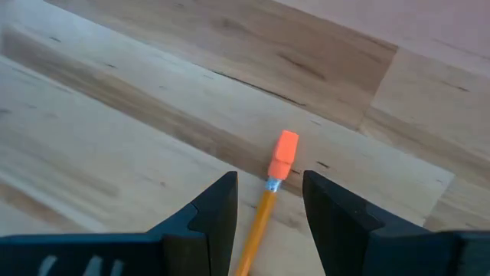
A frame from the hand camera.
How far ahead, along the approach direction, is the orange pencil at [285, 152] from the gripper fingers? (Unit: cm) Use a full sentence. In the pointing direction, the distance still to close between the jaws and the orange pencil at [285, 152] is 2 centimetres.
